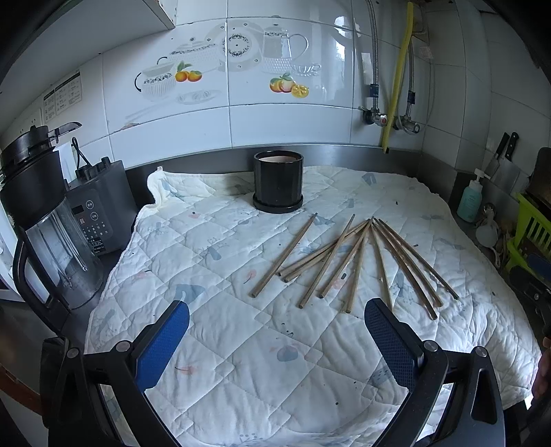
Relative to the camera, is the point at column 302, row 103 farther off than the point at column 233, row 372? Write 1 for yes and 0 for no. 1
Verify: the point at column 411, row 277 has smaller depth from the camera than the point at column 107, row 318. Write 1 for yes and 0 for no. 0
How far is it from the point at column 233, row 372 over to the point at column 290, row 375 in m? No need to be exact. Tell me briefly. Just about 0.06 m.
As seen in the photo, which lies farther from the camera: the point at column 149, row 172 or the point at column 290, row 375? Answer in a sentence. It's the point at column 149, row 172.
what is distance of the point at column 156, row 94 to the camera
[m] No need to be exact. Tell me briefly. 0.35 m.
